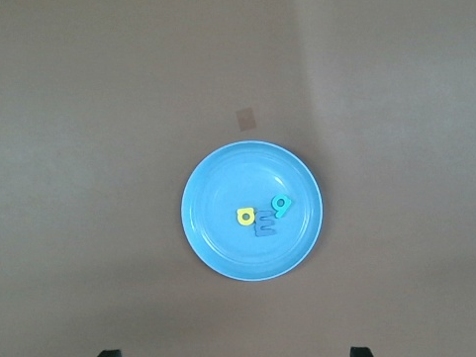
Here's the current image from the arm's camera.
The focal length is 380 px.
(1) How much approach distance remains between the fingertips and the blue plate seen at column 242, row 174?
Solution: 39.8 centimeters
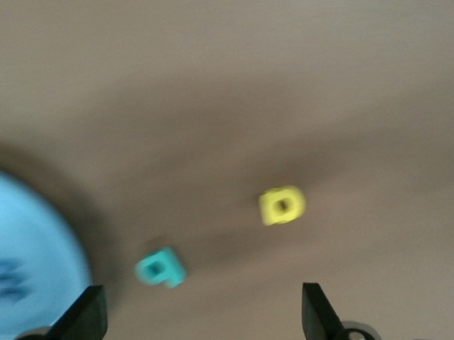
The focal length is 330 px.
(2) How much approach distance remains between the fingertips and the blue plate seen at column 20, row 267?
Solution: 8.7 centimeters
